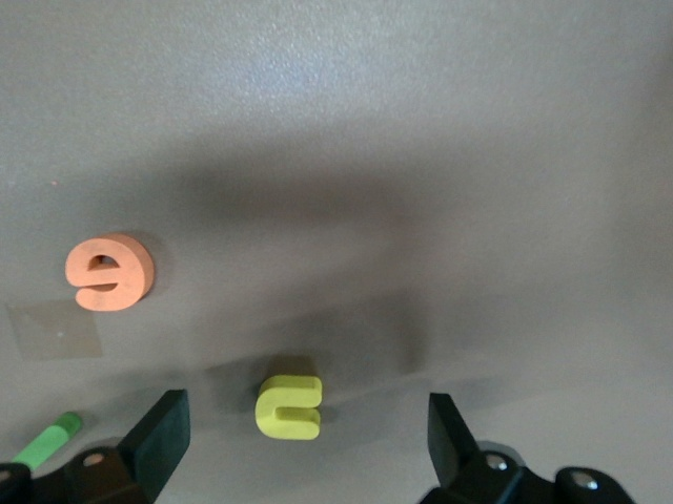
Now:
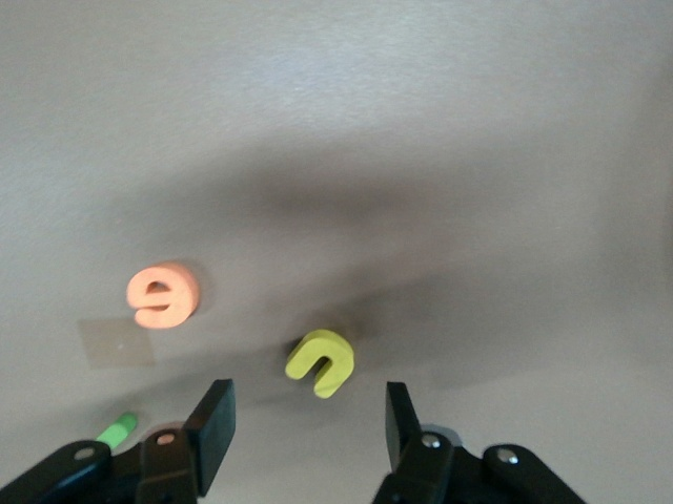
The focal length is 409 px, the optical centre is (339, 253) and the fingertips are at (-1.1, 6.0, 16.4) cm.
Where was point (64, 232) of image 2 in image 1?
out of view
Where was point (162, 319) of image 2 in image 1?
[109, 301]
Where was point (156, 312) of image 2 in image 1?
[101, 292]
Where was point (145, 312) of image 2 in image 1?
[88, 292]
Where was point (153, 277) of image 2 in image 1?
[96, 250]
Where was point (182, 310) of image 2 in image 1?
[133, 290]
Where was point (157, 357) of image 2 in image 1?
[104, 346]
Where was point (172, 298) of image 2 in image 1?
[121, 276]
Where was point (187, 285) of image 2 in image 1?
[139, 260]
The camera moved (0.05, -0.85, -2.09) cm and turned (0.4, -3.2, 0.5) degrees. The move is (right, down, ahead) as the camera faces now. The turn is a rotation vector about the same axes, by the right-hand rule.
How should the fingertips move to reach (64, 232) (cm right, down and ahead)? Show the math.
In image 1: out of view, so can't triangulate
Depth ≈ 15.9 cm
Right of the camera = (x − centre x) × depth ÷ focal length = (64 − 339) × 15.9 ÷ 409 = -10.7 cm
Down from the camera = (y − centre y) × depth ÷ focal length = (232 − 253) × 15.9 ÷ 409 = -0.8 cm
From the fingertips = (right, down, depth) − fingertips = (-10.7, -0.8, 15.9) − (-1.1, 6.0, 16.4) = (-9.6, -6.8, -0.5) cm
If I closed now, would that point be between the fingertips? no
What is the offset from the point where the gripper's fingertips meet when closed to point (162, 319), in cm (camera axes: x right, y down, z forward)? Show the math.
In image 1: (109, 301)
Lens distortion: small
With the camera's turn undone = (109, 301) rotated by (-0.4, 3.2, -0.5) degrees = (138, 304)
Shift in x = 138 − 162 = -24 px
Pixels from centre = 138 − 339 = -201 px
Depth = (focal length × move right − pixels from centre × move ahead) ÷ shift = (409 × 0.05 − (-201) × (-2.09)) ÷ (-24) = (20.45 − 420.09) ÷ (-24) = -399.64 ÷ (-24) = 16.7 cm
Right of the camera = (x − centre x) × depth ÷ focal length = (162 − 339) × 16.7 ÷ 409 = -7.2 cm
Down from the camera = (y − centre y) × depth ÷ focal length = (319 − 253) × 16.7 ÷ 409 = 2.7 cm
From the fingertips = (right, down, depth) − fingertips = (-7.2, 2.7, 16.7) − (-1.1, 6.0, 16.4) = (-6.1, -3.3, 0.3) cm
If I closed now, would that point be between the fingertips? no
